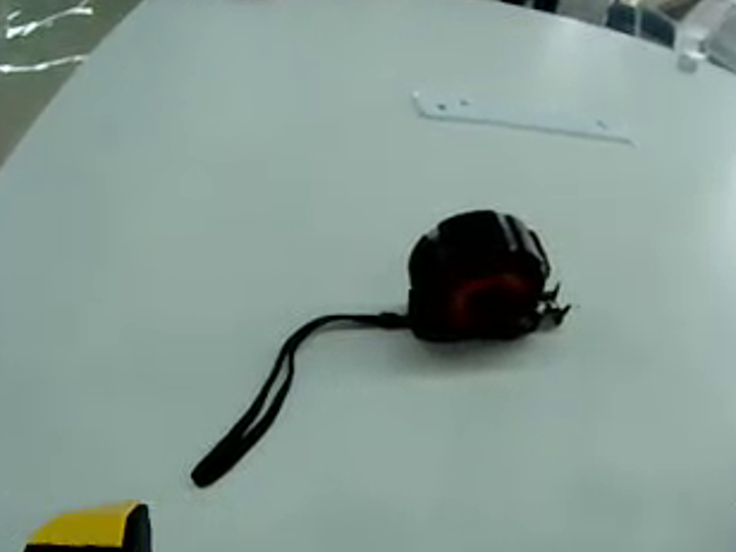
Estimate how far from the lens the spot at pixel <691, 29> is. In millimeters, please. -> around 2395 mm
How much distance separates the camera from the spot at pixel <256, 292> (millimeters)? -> around 346 mm
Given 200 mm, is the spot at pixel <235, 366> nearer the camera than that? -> no
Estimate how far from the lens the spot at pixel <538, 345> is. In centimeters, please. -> around 33.9 cm
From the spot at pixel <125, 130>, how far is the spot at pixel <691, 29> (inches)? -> around 127.7 in
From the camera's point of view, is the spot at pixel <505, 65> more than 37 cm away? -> yes
